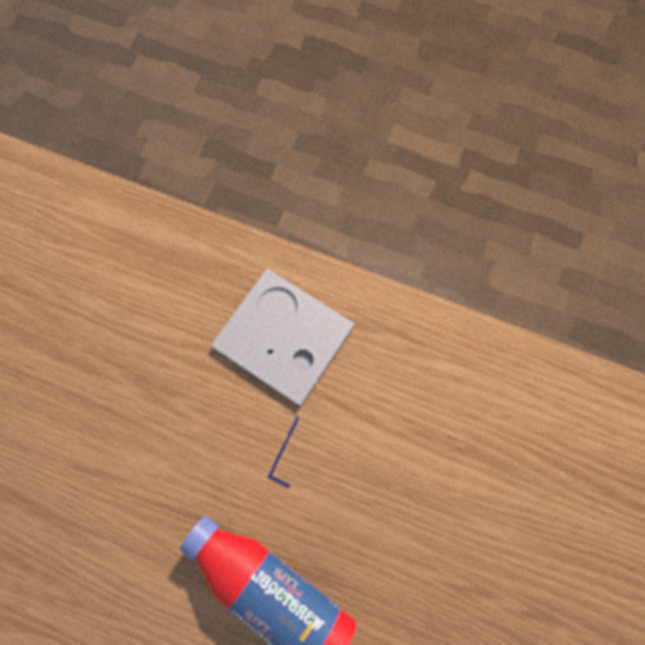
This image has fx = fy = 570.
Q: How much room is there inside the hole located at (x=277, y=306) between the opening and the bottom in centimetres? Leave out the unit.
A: 0.4
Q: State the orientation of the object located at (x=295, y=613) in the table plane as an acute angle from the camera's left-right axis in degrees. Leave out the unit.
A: 36
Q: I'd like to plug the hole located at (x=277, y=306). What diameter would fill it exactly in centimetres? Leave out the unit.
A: 3.5
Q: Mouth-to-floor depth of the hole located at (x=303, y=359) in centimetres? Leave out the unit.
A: 0.9
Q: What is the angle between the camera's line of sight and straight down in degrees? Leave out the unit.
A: 15
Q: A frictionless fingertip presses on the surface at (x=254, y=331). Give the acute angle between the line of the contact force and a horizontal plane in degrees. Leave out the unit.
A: 89
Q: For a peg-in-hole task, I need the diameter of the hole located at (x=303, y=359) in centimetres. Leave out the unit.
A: 1.8
